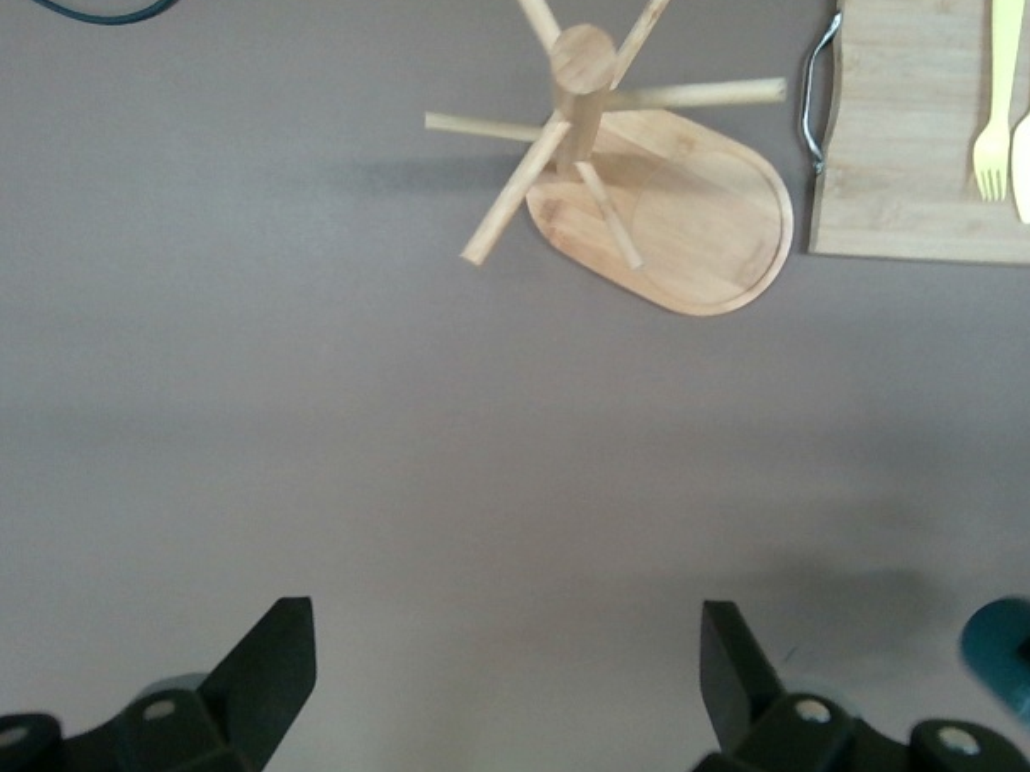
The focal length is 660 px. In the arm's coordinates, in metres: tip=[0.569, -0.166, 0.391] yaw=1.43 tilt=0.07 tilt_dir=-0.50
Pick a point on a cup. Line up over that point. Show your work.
Cup: at (1027, 652)
Going straight down, the gripper lands at: (548, 390)
Error right in the image ≈ 0.324 m
Error up in the image ≈ -0.162 m
Image right, in the arm's axes = (cos(yaw), sin(yaw)) = (cos(1.43), sin(1.43)) = (0.140, 0.990)
Image up, in the arm's axes = (-sin(yaw), cos(yaw)) = (-0.990, 0.140)
Move = error right × image right + error up × image up = 0.324 × (0.140, 0.990) + (-0.162) × (-0.990, 0.140) = (0.206, 0.298) m
New position = tip + move = (0.569, -0.166) + (0.206, 0.298) = (0.775, 0.132) m
Distance to move = √(0.206² + 0.298²) = 0.362 m
Lined up before moving (within 0.02 m)? 0.362 ≥ 0.02, so no
